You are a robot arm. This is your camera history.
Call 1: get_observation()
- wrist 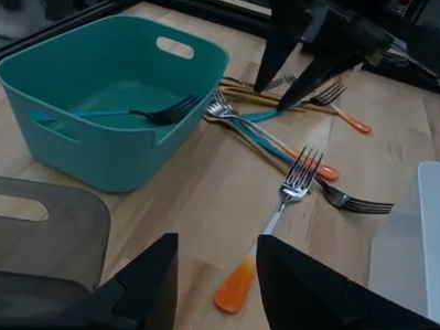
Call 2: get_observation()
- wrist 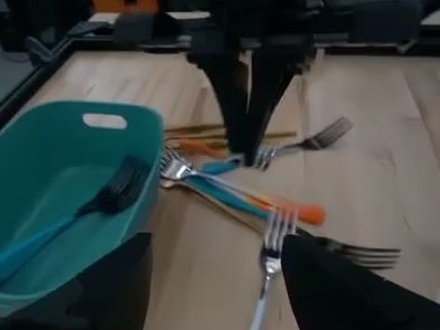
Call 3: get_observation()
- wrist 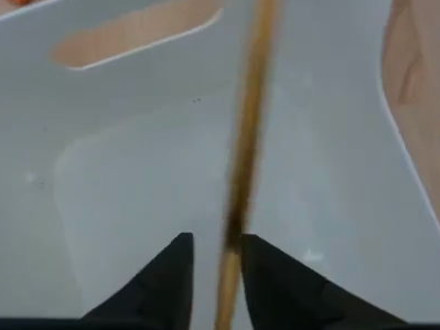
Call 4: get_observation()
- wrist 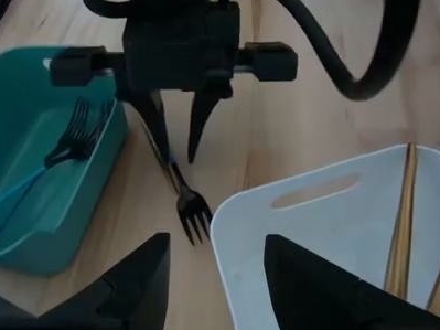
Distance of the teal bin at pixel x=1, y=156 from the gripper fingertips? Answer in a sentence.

The teal bin at pixel x=1, y=156 is 34.2 centimeters away.

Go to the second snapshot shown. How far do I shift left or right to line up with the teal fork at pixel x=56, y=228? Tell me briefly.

Something like 13.3 centimeters to the left.

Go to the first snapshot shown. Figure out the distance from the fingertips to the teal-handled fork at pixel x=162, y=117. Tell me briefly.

Around 30.4 centimeters to the teal-handled fork at pixel x=162, y=117.

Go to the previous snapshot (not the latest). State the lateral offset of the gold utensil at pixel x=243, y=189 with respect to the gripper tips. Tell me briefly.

About 1.4 centimeters to the right, I think.

